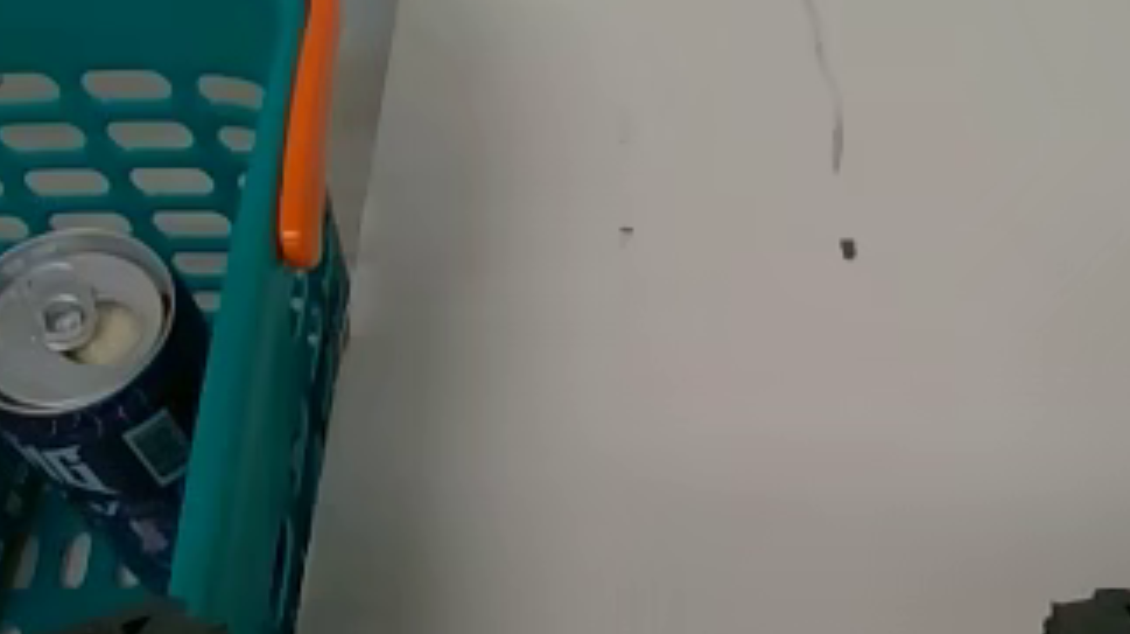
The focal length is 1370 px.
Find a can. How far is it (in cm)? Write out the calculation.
Location: (82, 341)
Edges: (37, 464), (198, 313)
Size in pixels = √((198 − 37)² + (464 − 313)²) = 221 px
Actual size ≈ 5.4 cm
Distance from the camera = focal length × actual size / size in pixels = 1370 × 5.4 / 221 = 33.5 cm
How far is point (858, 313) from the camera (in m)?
0.35
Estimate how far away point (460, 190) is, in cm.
36.8
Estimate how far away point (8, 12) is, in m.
0.37
